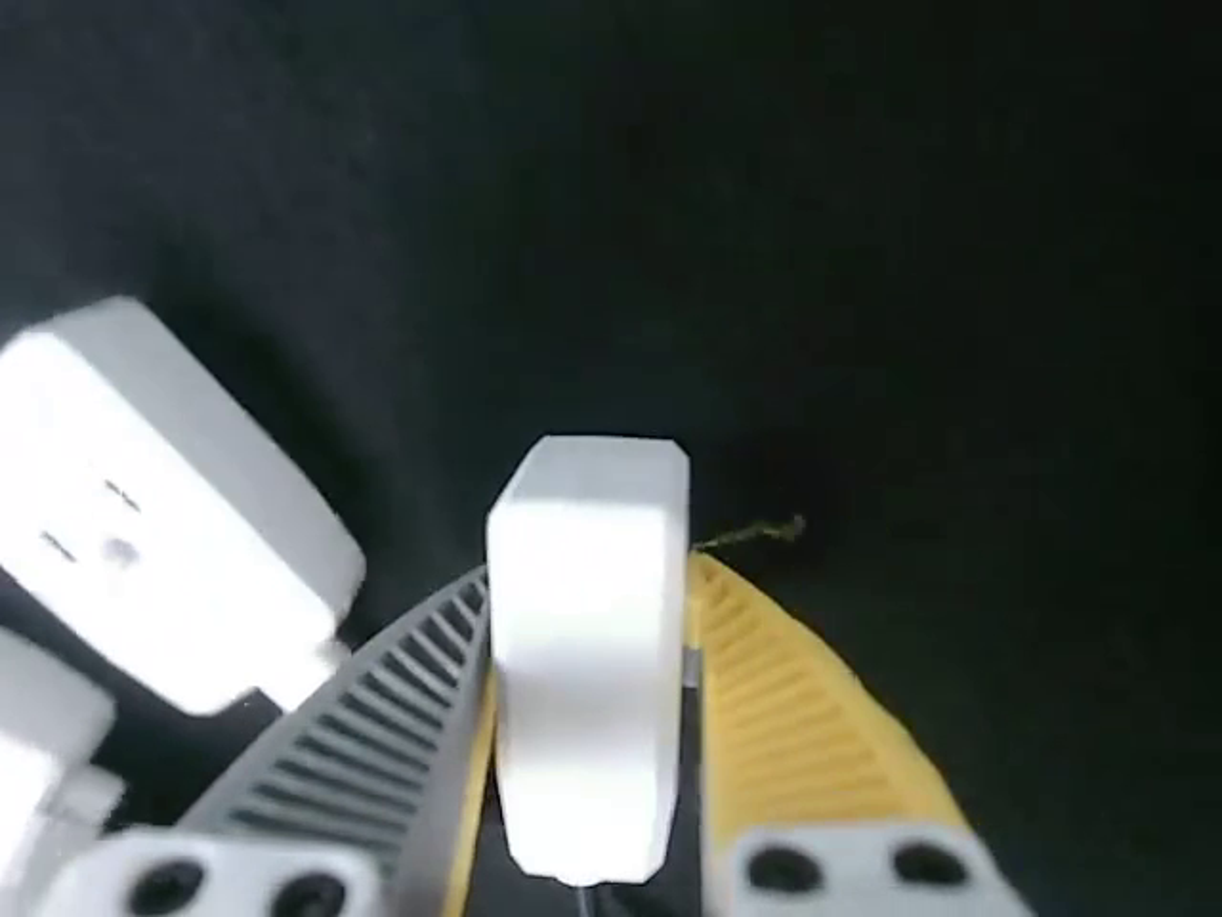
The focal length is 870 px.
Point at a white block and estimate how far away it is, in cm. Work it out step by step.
Location: (587, 526)
Edges: (494, 658), (680, 664)
Size in pixels = sqrt((680 - 494)^2 + (664 - 658)^2) = 186 px
Real size: about 2.2 cm
Distance = focal length * real size / size in pixels = 870 * 2.2 / 186 = 10.3 cm
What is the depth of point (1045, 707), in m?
0.123
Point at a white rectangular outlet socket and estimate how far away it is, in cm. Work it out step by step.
Location: (163, 526)
Edges: (46, 604), (247, 417)
Size in pixels = sqrt((247 - 46)^2 + (604 - 417)^2) = 275 px
Real size: about 3.4 cm
Distance = focal length * real size / size in pixels = 870 * 3.4 / 275 = 10.8 cm
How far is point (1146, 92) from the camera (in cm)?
9.6
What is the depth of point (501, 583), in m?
0.100
